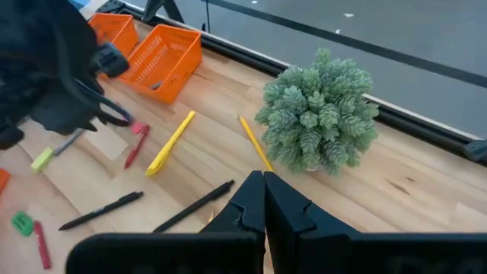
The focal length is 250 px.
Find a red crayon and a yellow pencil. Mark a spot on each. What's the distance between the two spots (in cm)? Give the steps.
Red crayon: pixel (38, 227), depth ≈ 40.1 cm
Yellow pencil: pixel (156, 164), depth ≈ 40.7 cm
Difference across the image ≈ 21.9 cm
Depth difference = 40.7 - 40.1 = 0.6 cm
Straight-line distance = sqrt(difference across the image^2 + depth difference^2) = sqrt(21.9^2 + 0.6^2) = 21.9 cm
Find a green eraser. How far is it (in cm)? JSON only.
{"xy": [23, 223], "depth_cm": 41.0}
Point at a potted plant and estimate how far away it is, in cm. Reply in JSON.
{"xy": [316, 113], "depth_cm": 26.9}
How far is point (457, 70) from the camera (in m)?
1.294
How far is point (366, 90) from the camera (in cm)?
26.0
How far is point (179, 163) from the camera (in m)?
0.412
